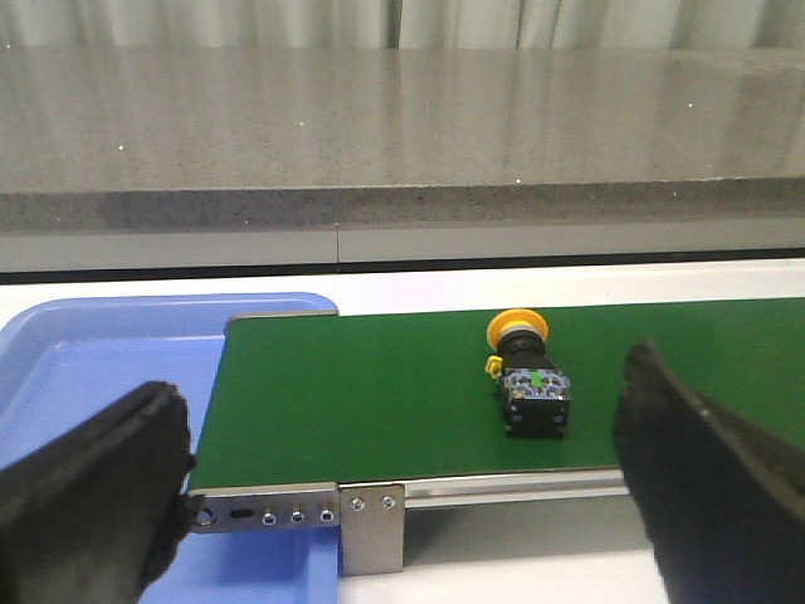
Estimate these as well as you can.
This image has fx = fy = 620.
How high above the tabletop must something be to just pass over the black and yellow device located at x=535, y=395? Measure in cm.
~9.8 centimeters
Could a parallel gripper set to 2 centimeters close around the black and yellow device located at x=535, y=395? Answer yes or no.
no
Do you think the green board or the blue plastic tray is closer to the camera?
the green board
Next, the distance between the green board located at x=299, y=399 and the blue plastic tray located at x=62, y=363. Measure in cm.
~24.6 centimeters
